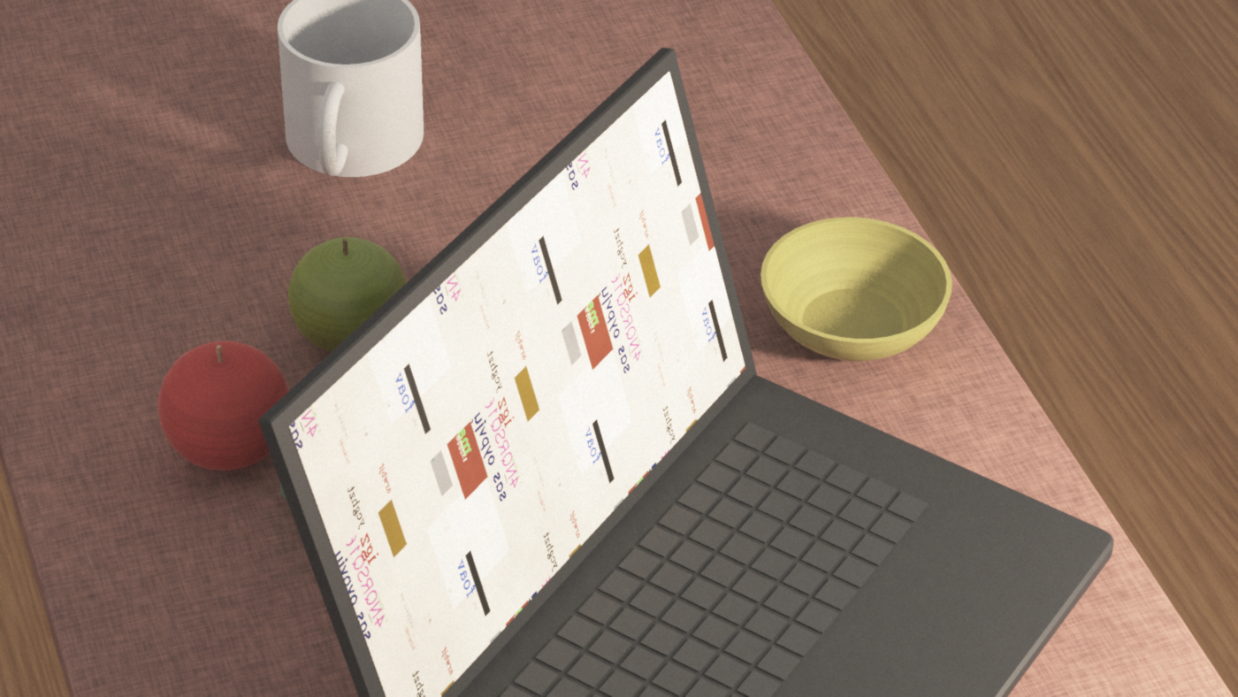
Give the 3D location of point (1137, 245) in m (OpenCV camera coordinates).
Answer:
(0.518, -0.103, 3.021)

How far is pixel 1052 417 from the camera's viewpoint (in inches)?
111.64

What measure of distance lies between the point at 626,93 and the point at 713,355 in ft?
0.565

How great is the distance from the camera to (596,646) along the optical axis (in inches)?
59.95

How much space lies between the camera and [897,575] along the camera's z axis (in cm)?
156.3

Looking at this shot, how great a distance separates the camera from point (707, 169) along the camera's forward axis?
1.826 m

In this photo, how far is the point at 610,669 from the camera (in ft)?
4.962

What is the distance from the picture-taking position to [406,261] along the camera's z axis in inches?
69.25

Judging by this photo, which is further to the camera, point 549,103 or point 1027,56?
point 1027,56

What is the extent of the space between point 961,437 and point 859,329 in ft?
0.321

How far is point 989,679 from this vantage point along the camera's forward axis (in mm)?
1512

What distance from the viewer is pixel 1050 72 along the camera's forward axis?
3231 mm

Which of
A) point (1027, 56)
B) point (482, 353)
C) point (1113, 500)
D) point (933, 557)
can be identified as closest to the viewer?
point (482, 353)

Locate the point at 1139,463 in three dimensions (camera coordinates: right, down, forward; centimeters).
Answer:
(48.0, 10.6, 279.2)

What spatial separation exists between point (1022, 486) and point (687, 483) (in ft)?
0.597

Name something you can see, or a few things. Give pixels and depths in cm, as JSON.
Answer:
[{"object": "mug", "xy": [355, 98], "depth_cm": 177.6}]

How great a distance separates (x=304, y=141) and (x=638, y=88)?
32.9cm

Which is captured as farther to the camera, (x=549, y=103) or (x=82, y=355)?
(x=549, y=103)
